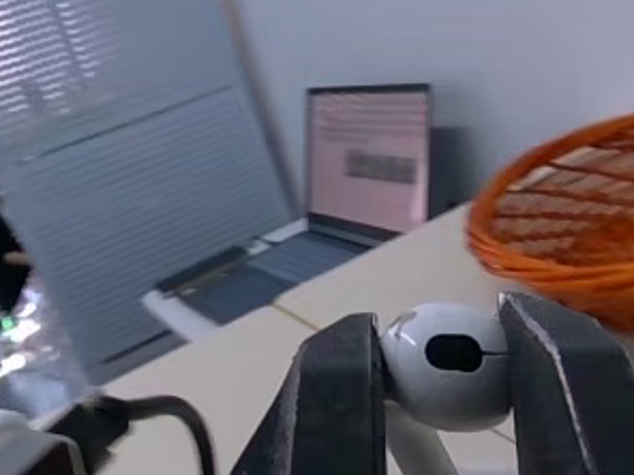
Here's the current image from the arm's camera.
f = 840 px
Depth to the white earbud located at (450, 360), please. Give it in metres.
0.096 m
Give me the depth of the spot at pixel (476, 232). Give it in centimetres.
55.6 cm
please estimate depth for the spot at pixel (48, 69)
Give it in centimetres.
141.8 cm
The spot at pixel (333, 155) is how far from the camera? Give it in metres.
1.187 m
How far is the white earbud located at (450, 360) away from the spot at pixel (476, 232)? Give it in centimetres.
46.9 cm
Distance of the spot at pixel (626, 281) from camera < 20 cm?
no
